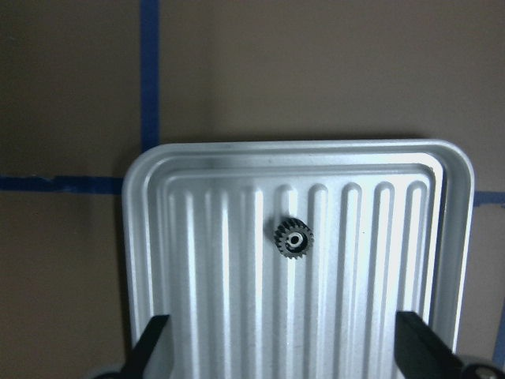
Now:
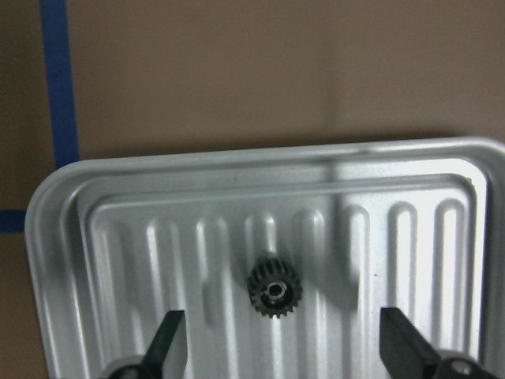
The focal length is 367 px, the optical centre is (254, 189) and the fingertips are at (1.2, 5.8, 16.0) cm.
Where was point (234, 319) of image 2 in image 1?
[262, 261]
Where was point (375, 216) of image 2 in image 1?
[365, 191]
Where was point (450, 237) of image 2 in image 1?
[416, 207]
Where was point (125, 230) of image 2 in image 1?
[189, 195]
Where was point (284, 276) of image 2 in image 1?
[302, 230]
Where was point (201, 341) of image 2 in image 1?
[237, 277]
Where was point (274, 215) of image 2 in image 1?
[295, 187]
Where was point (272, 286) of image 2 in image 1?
[293, 236]
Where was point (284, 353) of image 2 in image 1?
[295, 287]
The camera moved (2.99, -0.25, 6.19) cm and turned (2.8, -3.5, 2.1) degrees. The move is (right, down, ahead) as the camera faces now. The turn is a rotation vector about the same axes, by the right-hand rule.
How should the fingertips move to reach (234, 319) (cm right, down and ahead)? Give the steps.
Same point in image 1: (262, 261)
Lens distortion: small
Without the rotation = (262, 261) rotated by (-2.8, 3.5, -2.1) degrees = (288, 279)
Parallax in x = 288 - 234 = 54 px
Pixels from centre = 288 - 254 = 34 px
Depth = (focal length · move right - pixels from centre · move ahead) / parallax = (367 · 2.99 - 34 · 6.19) / 54 = (1097.33 - 210.46) / 54 = 886.87 / 54 = 16.4 cm
Right of the camera = (x - centre x) · depth / focal length = (234 - 254) · 16.4 / 367 = -0.9 cm
Down from the camera = (y - centre y) · depth / focal length = (319 - 189) · 16.4 / 367 = 5.8 cm
Offset = (right, down, depth) - fingertips = (-0.9, 5.8, 16.4) - (1.2, 5.8, 16.0) = (-2.1, 0.0, 0.4) cm
If I closed now, would that point be between the fingertips? maybe
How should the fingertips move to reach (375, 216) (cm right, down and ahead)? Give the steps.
Same point in image 1: (365, 191)
Lens distortion: small, but the point shifts too little to triangulate reliably
Depth ≈ 15.9 cm
Right of the camera = (x - centre x) · depth / focal length = (375 - 254) · 15.9 / 367 = 5.2 cm
Down from the camera = (y - centre y) · depth / focal length = (216 - 189) · 15.9 / 367 = 1.2 cm
Offset = (right, down, depth) - fingertips = (5.2, 1.2, 15.9) - (1.2, 5.8, 16.0) = (4.0, -4.6, -0.1) cm
If I closed now, would that point be between the fingertips? no
